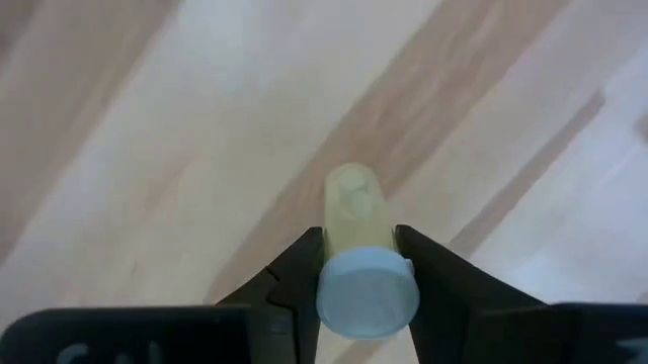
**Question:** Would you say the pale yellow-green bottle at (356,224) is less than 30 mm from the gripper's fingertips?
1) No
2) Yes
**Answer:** 2

